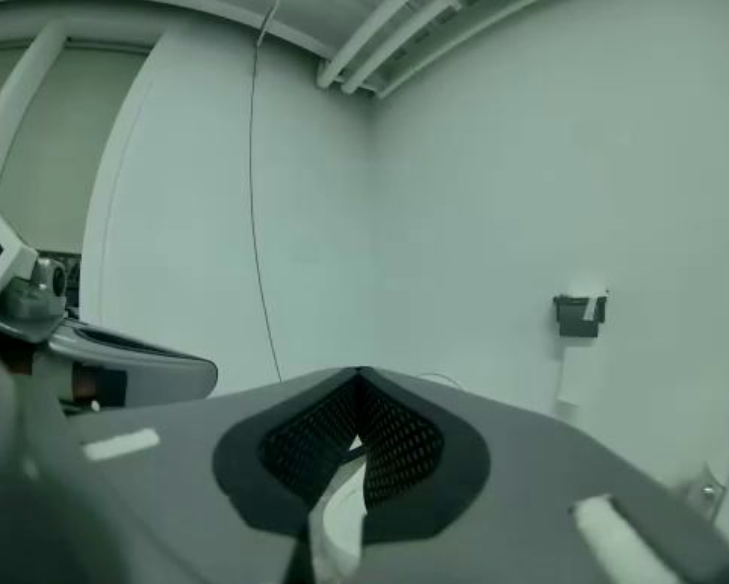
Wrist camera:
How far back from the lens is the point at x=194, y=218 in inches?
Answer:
About 32.8 inches from the camera.
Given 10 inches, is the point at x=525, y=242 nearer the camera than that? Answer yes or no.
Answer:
No.
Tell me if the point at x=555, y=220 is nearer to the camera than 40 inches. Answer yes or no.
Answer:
Yes.
